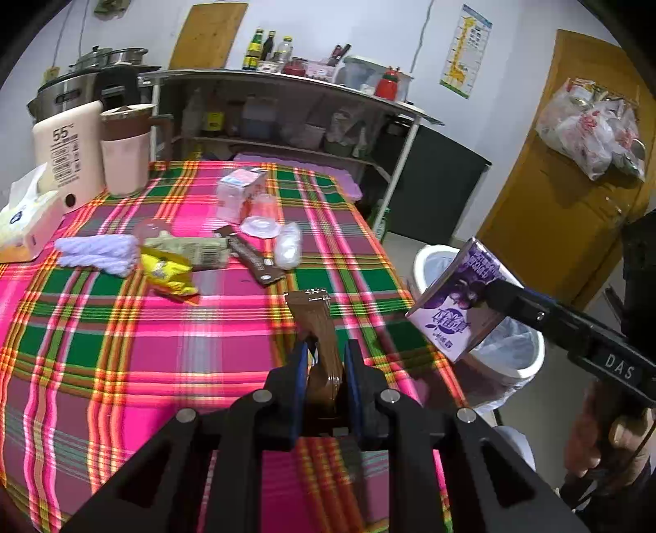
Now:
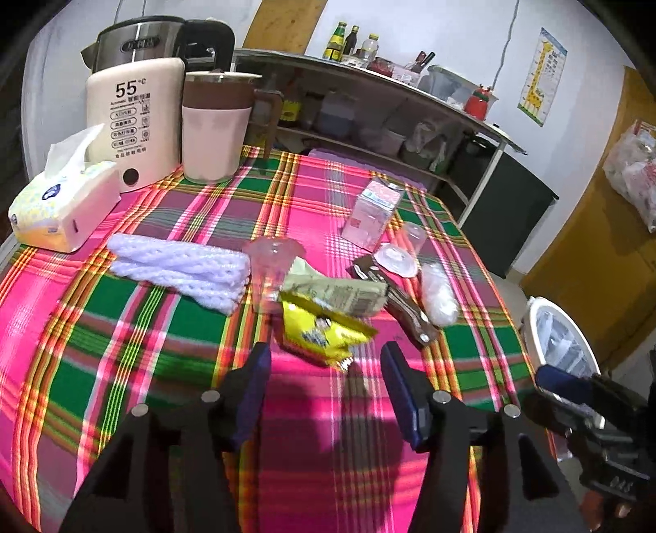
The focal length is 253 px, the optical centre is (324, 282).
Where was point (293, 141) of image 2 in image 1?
[221, 149]
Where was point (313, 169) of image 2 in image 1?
[209, 171]
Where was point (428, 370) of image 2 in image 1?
[268, 303]
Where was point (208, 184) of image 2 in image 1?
[125, 197]
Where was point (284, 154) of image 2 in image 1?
[187, 163]
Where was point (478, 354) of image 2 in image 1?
[332, 291]
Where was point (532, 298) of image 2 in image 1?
[427, 246]
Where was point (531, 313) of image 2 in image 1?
[418, 257]
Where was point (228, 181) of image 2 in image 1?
[140, 192]
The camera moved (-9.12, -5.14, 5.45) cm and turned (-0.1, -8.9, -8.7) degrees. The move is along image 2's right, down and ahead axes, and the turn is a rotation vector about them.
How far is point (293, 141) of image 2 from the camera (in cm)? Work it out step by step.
Same point in image 1: (221, 149)
Lens distortion: too large to triangulate
Estimated depth ≈ 106.7 cm
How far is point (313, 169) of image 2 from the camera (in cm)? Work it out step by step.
Same point in image 1: (209, 171)
Lens distortion: too large to triangulate
Estimated depth ≈ 35.0 cm
